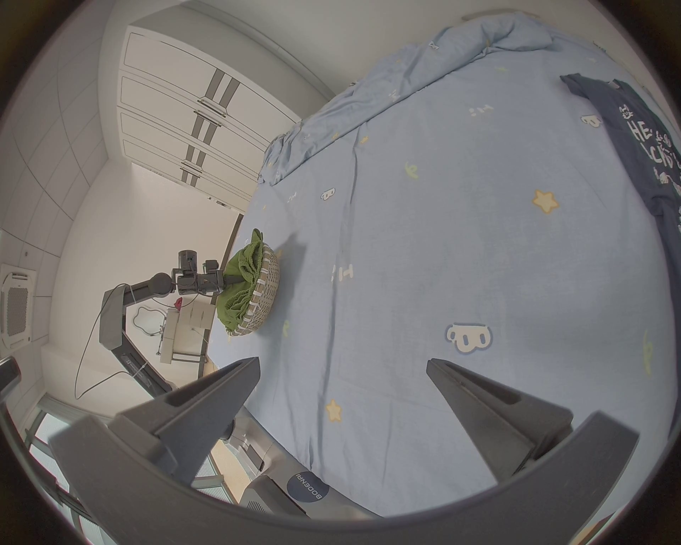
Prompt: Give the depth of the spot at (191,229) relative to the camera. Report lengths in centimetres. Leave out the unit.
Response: 232.3

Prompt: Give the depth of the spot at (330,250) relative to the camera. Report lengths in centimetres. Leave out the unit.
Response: 38.7

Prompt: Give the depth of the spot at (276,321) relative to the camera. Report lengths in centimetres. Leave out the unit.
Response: 44.4

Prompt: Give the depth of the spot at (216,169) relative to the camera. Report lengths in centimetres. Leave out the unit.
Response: 143.3

